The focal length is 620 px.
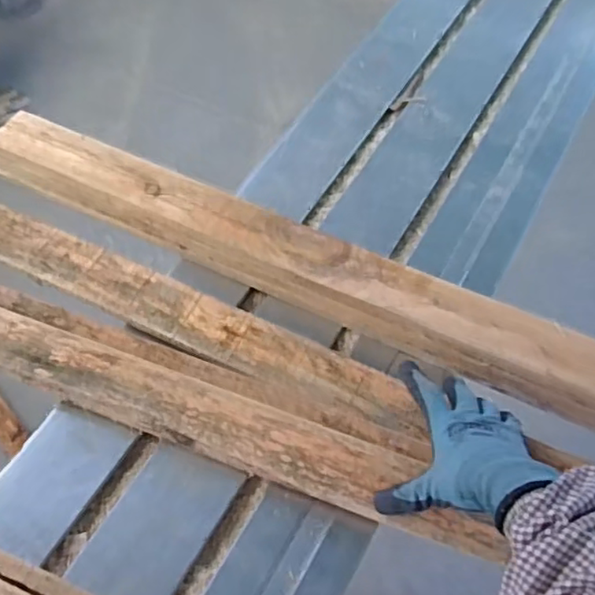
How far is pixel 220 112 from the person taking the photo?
1.855 m

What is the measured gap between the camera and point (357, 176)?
76.4cm

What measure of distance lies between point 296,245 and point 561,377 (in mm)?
282

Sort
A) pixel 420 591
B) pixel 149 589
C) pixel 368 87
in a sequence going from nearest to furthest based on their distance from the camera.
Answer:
pixel 149 589
pixel 368 87
pixel 420 591

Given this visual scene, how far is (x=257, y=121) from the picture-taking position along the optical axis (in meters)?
1.829

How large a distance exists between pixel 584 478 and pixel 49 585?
38.0 cm

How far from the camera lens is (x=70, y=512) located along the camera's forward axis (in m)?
0.512

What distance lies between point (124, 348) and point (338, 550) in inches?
10.73

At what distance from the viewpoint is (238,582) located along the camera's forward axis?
488 mm

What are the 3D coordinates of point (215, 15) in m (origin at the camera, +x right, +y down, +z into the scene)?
(-0.266, -0.890, 2.065)

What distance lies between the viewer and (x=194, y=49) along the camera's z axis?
197.6 cm

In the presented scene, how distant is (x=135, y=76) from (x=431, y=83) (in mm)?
1313

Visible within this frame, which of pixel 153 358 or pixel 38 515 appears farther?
pixel 153 358

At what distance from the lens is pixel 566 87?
866mm

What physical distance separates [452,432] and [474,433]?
17mm

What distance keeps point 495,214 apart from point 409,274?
0.589 feet

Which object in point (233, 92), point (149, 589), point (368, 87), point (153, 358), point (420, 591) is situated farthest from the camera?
point (233, 92)

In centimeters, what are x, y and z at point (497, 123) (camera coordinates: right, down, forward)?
(25.5, -22.0, 82.6)

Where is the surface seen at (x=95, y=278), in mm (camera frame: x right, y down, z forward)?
(-209, -18, 634)

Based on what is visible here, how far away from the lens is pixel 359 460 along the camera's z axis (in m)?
0.520

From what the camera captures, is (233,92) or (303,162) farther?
(233,92)

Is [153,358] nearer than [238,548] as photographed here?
No

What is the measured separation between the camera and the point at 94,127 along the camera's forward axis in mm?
1840
